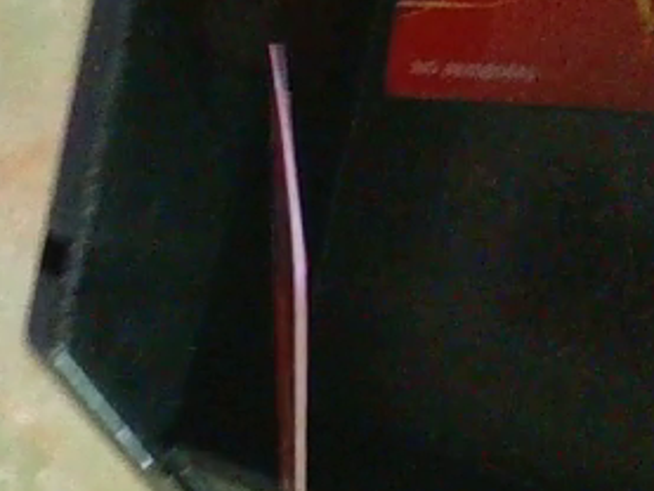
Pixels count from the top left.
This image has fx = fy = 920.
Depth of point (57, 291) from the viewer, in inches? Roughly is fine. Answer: 6 inches
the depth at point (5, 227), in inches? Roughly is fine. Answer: 11 inches
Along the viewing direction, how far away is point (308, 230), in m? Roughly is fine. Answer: 0.21 metres
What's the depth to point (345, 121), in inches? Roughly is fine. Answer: 8 inches
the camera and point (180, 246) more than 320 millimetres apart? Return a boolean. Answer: false
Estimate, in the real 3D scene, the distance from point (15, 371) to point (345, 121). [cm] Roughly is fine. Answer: 13 centimetres
